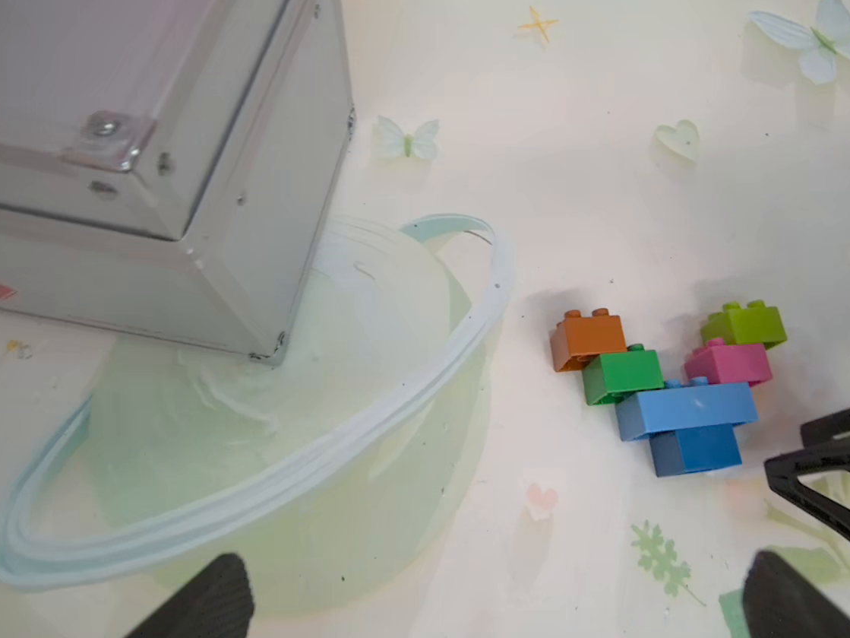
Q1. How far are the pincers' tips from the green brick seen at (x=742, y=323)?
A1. 0.249 m.

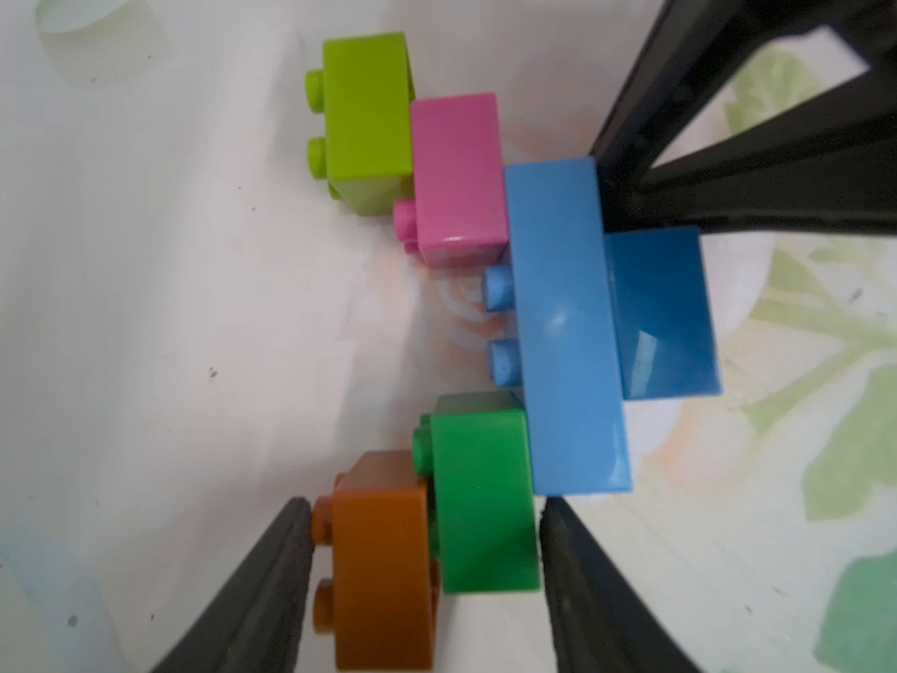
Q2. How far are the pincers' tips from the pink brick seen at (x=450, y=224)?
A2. 0.062 m.

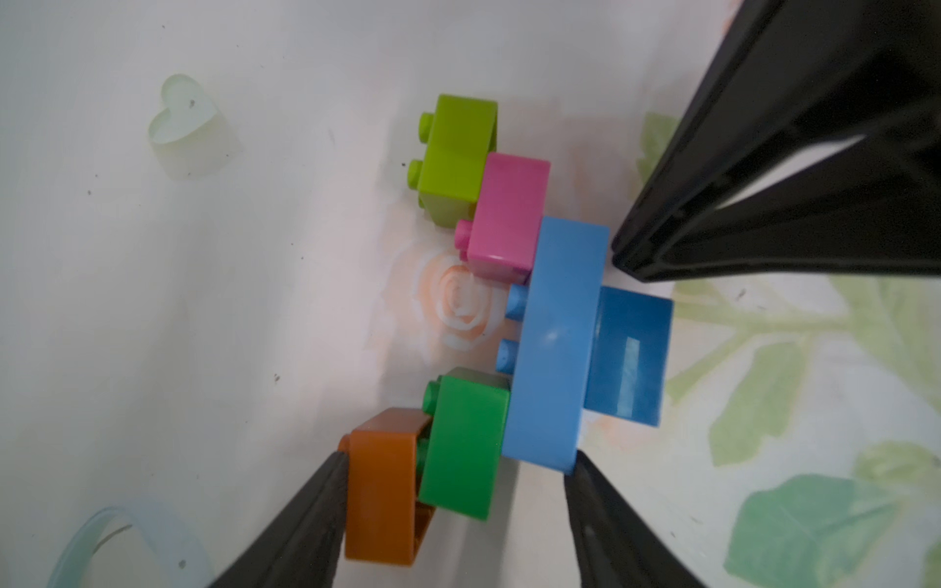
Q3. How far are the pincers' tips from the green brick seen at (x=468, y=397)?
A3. 0.021 m.

